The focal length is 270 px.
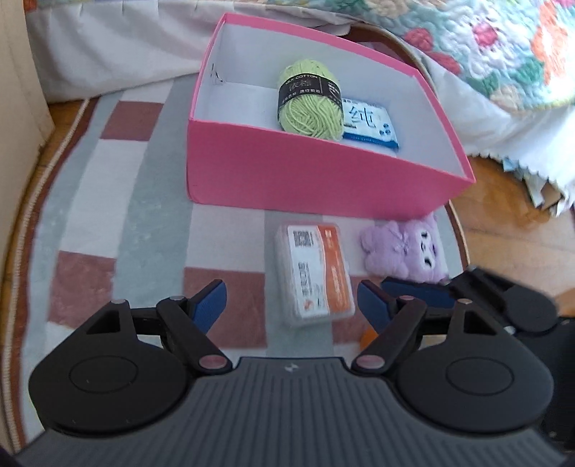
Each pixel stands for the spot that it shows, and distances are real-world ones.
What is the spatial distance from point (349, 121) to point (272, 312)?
25.9cm

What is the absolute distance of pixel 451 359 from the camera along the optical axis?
0.054 m

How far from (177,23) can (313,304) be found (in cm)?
35.0

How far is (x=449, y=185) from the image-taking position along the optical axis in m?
0.234

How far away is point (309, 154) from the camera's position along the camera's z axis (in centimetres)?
18.6

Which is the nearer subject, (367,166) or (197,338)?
(197,338)

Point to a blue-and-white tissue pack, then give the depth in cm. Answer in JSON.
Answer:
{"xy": [370, 126], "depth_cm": 34.5}

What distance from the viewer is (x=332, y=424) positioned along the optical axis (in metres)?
0.040

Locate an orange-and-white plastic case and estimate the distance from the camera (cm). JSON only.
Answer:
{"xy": [313, 273], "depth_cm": 21.2}

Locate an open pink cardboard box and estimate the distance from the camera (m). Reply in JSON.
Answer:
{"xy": [323, 172], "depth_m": 0.209}

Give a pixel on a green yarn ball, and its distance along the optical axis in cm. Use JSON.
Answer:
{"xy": [309, 104], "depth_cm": 25.8}

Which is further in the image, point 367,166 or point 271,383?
point 367,166

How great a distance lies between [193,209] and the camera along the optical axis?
23.6cm

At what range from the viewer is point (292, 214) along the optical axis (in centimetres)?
26.7

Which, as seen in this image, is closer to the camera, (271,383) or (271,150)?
(271,383)

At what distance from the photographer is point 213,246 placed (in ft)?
0.746

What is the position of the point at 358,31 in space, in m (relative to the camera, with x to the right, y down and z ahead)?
(0.105, -0.292, 0.327)

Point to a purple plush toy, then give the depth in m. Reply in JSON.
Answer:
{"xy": [403, 252], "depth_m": 0.254}

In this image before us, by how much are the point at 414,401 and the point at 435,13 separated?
0.394m

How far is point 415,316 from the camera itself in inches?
3.15

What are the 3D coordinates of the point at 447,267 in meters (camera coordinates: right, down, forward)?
(0.210, 0.062, 0.310)

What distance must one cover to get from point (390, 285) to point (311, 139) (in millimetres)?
113
